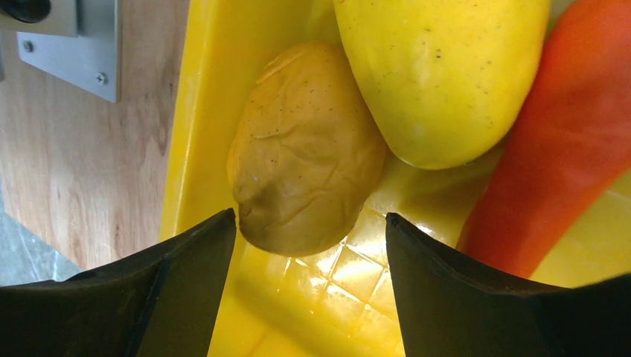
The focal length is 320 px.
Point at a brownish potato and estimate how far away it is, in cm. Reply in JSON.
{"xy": [305, 174], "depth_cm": 11.6}
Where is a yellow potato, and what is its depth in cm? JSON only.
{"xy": [443, 67], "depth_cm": 8.5}
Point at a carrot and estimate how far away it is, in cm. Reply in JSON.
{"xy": [569, 138], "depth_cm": 9.3}
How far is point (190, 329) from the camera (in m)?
0.100
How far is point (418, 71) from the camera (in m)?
0.088
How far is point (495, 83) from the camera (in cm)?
8.4
